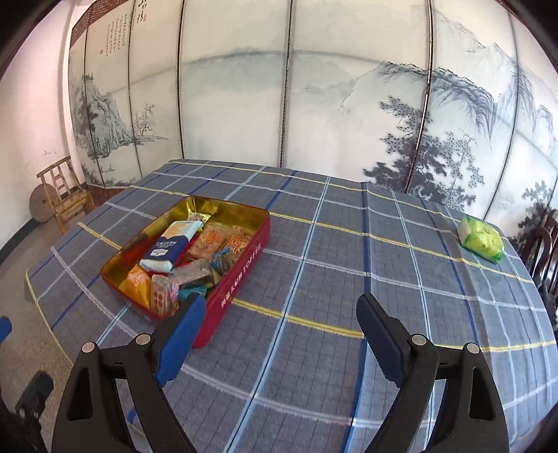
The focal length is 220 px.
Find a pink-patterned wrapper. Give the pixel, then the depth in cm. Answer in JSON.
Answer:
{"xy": [162, 296], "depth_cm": 21.4}

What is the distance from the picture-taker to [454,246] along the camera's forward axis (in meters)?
0.38

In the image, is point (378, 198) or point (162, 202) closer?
point (162, 202)

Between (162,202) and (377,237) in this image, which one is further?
(162,202)

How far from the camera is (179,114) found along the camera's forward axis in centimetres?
80.1

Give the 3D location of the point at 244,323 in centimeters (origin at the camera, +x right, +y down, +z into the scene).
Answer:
(-4.3, 10.7, 24.4)

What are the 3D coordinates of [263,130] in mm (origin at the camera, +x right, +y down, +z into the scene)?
(-63, -411, 761)

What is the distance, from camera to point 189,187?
0.54m

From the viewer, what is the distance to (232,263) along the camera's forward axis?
0.955 feet

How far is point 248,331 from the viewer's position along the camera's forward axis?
23.6 centimetres

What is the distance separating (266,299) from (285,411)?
0.15 metres

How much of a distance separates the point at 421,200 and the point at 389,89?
0.39 meters

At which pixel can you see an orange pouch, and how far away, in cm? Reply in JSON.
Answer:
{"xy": [138, 282], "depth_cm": 22.9}

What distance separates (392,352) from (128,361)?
95mm

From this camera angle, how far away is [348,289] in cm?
29.5

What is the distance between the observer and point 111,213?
42.7 centimetres

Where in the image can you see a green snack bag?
(483, 239)

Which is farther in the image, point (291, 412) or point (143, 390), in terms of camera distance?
point (291, 412)

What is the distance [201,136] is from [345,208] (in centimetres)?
72.8

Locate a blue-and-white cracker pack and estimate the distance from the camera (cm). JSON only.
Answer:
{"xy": [173, 246], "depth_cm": 29.0}

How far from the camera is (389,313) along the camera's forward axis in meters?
0.26
